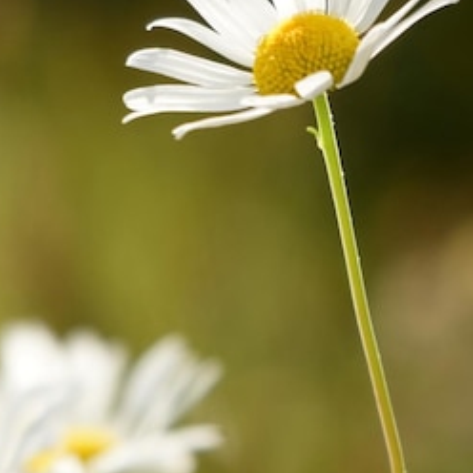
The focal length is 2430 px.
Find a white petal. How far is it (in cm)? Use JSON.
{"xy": [185, 98], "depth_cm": 32.7}
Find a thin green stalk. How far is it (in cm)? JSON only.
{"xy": [384, 416], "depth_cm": 29.6}
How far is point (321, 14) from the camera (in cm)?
34.0
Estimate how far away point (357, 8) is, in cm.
34.2
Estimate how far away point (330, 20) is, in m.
0.337
